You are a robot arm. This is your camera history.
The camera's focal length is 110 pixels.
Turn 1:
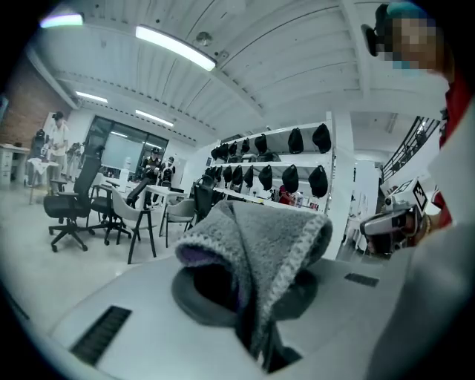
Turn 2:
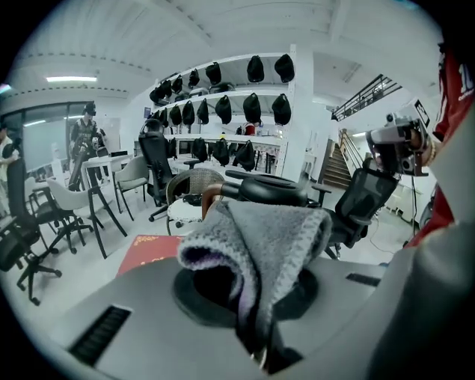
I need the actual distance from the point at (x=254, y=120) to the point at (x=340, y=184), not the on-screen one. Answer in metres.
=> 3.54
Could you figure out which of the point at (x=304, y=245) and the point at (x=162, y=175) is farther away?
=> point at (x=162, y=175)
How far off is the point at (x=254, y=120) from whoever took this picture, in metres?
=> 0.86
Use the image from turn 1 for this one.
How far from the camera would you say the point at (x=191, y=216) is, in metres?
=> 1.53
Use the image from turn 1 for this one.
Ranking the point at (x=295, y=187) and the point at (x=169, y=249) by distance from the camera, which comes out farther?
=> point at (x=169, y=249)
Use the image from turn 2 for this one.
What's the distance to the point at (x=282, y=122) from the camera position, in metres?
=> 0.78
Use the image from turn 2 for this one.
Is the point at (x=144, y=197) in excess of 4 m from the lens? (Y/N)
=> N
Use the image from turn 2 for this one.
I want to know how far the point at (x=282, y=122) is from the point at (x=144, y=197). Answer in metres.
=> 2.24
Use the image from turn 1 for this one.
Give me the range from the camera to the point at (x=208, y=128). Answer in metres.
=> 3.39
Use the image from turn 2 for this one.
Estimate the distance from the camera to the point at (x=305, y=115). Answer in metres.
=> 1.05
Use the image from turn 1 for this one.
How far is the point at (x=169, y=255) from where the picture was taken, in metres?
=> 1.23
